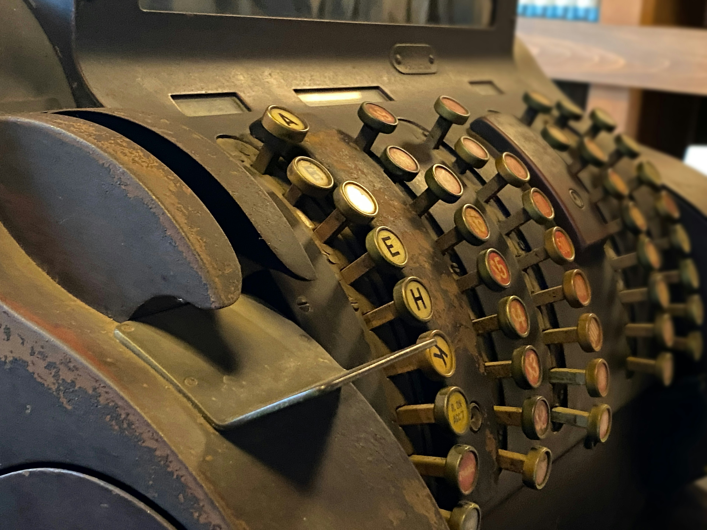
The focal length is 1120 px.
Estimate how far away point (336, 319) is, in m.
0.495
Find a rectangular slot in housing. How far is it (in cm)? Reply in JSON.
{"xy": [341, 95], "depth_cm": 64.7}
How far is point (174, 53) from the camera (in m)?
0.574
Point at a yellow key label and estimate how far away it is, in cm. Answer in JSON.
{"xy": [418, 300], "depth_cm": 51.0}
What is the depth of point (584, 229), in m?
0.640
